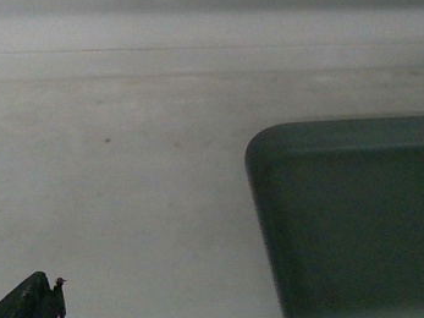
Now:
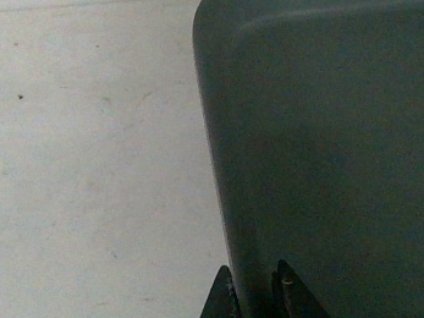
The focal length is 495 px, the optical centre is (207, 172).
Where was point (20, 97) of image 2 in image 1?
[107, 140]
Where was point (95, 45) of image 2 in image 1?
[164, 105]
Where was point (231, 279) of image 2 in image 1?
on the gripper
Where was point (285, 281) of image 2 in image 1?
on the gripper
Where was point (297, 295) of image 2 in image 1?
on the gripper
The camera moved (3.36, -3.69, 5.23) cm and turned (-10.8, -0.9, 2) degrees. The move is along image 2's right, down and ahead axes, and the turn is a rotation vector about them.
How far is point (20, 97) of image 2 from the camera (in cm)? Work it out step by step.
In image 1: (107, 140)
Lens distortion: small
Without the rotation = (107, 140) rotated by (10.8, 0.9, -2) degrees = (109, 48)
Parallax in x = 109 - 20 = 89 px
Pixels from centre = 109 - 207 = -98 px
Depth = (focal length * move right - pixels from centre * move ahead) / parallax = (495 * 3.36 - (-98) * 5.23) / 89 = (1663.2 - (-512.54)) / 89 = 2175.74 / 89 = 24.4 cm
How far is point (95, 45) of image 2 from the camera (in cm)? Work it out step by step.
In image 1: (164, 105)
Lens distortion: small
Without the rotation = (164, 105) rotated by (10.8, 0.9, -2) degrees = (166, 8)
Parallax in x = 166 - 95 = 71 px
Pixels from centre = 166 - 207 = -41 px
Depth = (focal length * move right - pixels from centre * move ahead) / parallax = (495 * 3.36 - (-41) * 5.23) / 71 = (1663.2 - (-214.43)) / 71 = 1877.63 / 71 = 26.4 cm
